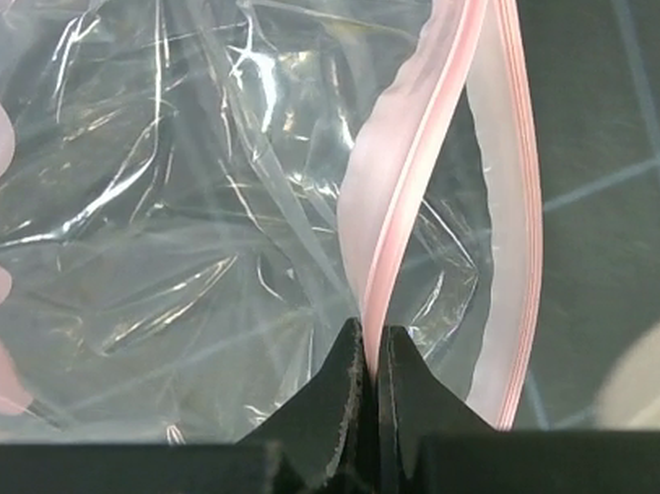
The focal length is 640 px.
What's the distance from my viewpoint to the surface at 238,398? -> It's roughly 28.1 centimeters from the lens.
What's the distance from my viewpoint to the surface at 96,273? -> It's roughly 27.0 centimeters from the lens.
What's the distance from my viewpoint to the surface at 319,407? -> It's roughly 9.5 centimeters from the lens.
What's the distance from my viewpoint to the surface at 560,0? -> It's roughly 28.9 centimeters from the lens.
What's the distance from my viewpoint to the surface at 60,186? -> It's roughly 26.4 centimeters from the lens.
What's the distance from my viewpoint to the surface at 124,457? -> It's roughly 3.5 centimeters from the lens.
